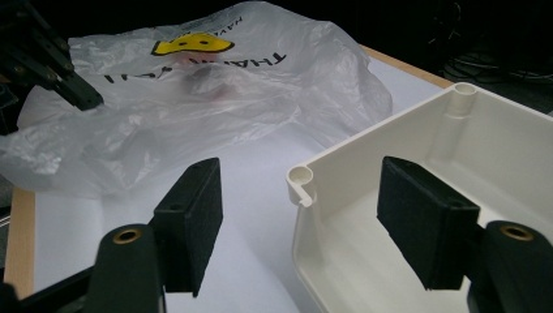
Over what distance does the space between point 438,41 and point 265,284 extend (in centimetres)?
181.1

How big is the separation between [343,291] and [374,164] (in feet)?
0.351

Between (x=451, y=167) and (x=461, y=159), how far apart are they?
0.44 inches

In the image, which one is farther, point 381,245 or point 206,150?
point 206,150

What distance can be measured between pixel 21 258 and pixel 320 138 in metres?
0.323

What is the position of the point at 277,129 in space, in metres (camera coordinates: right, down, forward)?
(0.001, -0.034, 0.360)

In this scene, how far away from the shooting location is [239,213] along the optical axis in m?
0.276

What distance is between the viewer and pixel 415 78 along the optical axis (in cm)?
41.2

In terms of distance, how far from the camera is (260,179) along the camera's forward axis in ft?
1.000

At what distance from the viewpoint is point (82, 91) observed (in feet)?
0.938

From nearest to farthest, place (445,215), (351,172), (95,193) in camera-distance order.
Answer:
1. (445,215)
2. (351,172)
3. (95,193)

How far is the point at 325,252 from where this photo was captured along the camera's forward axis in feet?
0.773

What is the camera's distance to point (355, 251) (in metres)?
0.236

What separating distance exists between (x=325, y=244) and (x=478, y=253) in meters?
0.184

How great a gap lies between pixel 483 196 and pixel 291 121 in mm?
218

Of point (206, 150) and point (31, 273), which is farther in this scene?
point (206, 150)

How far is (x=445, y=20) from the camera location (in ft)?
5.103

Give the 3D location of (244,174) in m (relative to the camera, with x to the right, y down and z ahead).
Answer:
(-0.035, 0.020, 0.313)

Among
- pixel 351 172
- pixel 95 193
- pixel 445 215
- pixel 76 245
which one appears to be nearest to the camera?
pixel 445 215

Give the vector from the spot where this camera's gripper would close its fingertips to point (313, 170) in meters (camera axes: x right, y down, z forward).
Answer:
(0.019, 0.004, 0.097)

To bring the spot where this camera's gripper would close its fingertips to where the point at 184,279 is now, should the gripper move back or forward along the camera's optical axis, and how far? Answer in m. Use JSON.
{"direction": "back", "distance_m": 0.042}

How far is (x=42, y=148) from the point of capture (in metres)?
0.286

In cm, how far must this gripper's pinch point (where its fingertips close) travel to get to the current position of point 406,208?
4.2

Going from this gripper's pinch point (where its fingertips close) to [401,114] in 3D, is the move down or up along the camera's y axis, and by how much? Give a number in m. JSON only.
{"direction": "up", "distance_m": 0.041}

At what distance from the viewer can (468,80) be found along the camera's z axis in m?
1.531

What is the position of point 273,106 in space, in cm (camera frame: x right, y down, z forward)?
(-0.3, -6.3, 36.0)

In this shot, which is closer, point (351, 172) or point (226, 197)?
point (351, 172)
